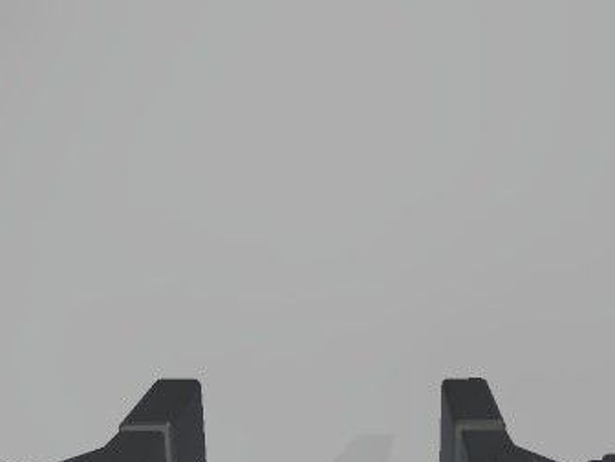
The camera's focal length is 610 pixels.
What depth does the camera see the tray near column 405, row 178 at in cm? Number only.
11.7
Find the distance between the surface at column 469, row 235 and the tray near column 405, row 178. Use cm. Number only.
1.8
What's the depth to the surface at column 469, row 235 in cm? Number only.
12.0
